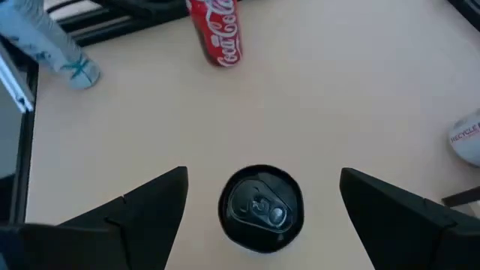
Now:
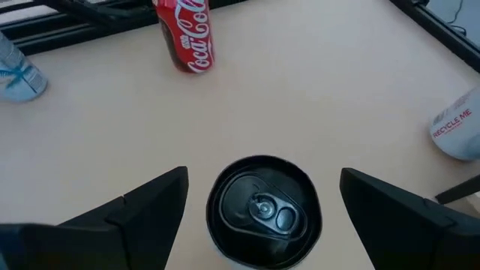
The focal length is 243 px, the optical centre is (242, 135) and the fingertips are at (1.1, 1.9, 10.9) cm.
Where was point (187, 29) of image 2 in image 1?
[216, 30]
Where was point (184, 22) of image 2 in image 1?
[214, 24]
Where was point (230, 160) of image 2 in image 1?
[246, 161]
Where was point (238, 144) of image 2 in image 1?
[258, 142]
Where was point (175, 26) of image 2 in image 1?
[206, 28]
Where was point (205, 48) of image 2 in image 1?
[233, 45]
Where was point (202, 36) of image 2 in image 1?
[231, 35]
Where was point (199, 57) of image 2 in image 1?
[227, 53]
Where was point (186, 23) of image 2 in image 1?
[216, 25]
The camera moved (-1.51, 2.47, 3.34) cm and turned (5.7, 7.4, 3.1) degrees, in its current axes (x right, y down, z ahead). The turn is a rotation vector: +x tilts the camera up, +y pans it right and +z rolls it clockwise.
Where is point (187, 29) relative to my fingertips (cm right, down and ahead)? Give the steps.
Match in image 1: (216, 30)
Lens distortion: small
Without the rotation = (216, 30) rotated by (-5.7, -7.4, -3.1) degrees = (180, 58)
Shift in y = 58 - 29 = 29 px
Pixels from centre = 58 - 135 = -77 px
Depth = (focal length × move down - pixels from centre × move ahead) / shift = (243 × 2.47 - (-77) × 3.34) / 29 = (600.21 - (-257.18)) / 29 = 857.39 / 29 = 29.6 cm
Right of the camera ≈ -6.8 cm
Down from the camera ≈ -13.1 cm
Offset = (right, down, depth) - fingertips = (-6.8, -13.1, 29.6) - (1.1, 1.9, 10.9) = (-7.9, -15.0, 18.7) cm
If I closed now, would that point be between the fingertips? no
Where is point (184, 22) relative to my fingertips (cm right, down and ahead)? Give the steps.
Match in image 1: (214, 24)
Lens distortion: small
Without the rotation = (214, 24) rotated by (-5.7, -7.4, -3.1) degrees = (178, 52)
Shift in y = 52 - 22 = 30 px
Pixels from centre = 52 - 135 = -83 px
Depth = (focal length × move down - pixels from centre × move ahead) / shift = (243 × 2.47 - (-83) × 3.34) / 30 = (600.21 - (-277.22)) / 30 = 877.43 / 30 = 29.2 cm
Right of the camera ≈ -7.0 cm
Down from the camera ≈ -13.8 cm
Offset = (right, down, depth) - fingertips = (-7.0, -13.8, 29.2) - (1.1, 1.9, 10.9) = (-8.1, -15.7, 18.3) cm
If I closed now, would that point be between the fingertips? no
